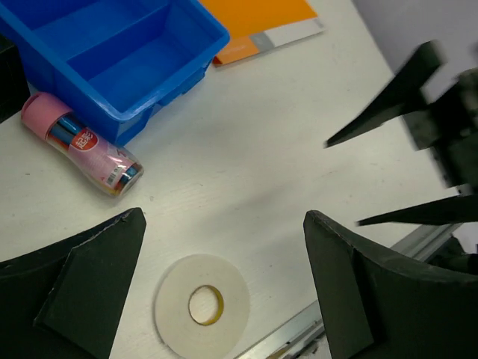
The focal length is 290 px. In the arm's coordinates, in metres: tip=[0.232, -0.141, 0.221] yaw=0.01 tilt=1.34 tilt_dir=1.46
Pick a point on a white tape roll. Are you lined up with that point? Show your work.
White tape roll: pixel (211, 339)
Going straight down, the gripper lands at: (143, 268)
Gap right in the image ≈ 0.083 m
Gap up in the image ≈ -0.071 m
Image right, in the arm's axes = (cos(yaw), sin(yaw)) = (cos(0.01), sin(0.01)) = (1.000, 0.010)
Image up, in the arm's axes = (-sin(yaw), cos(yaw)) = (-0.010, 1.000)
Move = gap right × image right + gap up × image up = 0.083 × (1.000, 0.010) + (-0.071) × (-0.010, 1.000) = (0.084, -0.070) m
New position = tip + move = (0.232, -0.141) + (0.084, -0.070) = (0.316, -0.211) m
Length of the move = √(0.084² + (-0.070)²) = 0.109 m
Lined up (within 0.02 m)? 0.109 ≥ 0.02, so no
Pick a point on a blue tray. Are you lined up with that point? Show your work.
Blue tray: pixel (116, 59)
Going straight down, the gripper lands at: (143, 268)
Gap right in the image ≈ -0.071 m
Gap up in the image ≈ 0.246 m
Image right, in the arm's axes = (cos(yaw), sin(yaw)) = (cos(0.01), sin(0.01)) = (1.000, 0.010)
Image up, in the arm's axes = (-sin(yaw), cos(yaw)) = (-0.010, 1.000)
Move = gap right × image right + gap up × image up = -0.071 × (1.000, 0.010) + 0.246 × (-0.010, 1.000) = (-0.073, 0.245) m
New position = tip + move = (0.232, -0.141) + (-0.073, 0.245) = (0.159, 0.104) m
Length of the move = √((-0.073)² + 0.245²) = 0.256 m
Lined up (within 0.02 m)? 0.256 ≥ 0.02, so no
